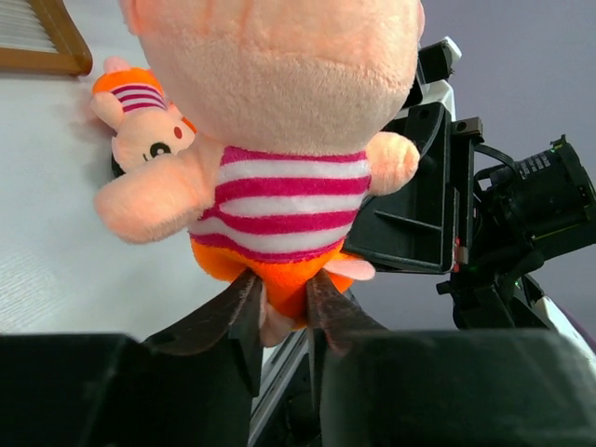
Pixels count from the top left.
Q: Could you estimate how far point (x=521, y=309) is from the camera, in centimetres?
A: Approximately 27.9 centimetres
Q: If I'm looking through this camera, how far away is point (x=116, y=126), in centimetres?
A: Approximately 41.9 centimetres
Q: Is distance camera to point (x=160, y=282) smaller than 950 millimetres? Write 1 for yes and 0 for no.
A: 1
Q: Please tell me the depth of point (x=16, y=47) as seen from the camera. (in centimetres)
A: Approximately 40.3 centimetres
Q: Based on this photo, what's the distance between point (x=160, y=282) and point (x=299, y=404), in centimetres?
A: Approximately 24.4 centimetres
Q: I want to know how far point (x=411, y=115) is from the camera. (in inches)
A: Approximately 8.8 inches
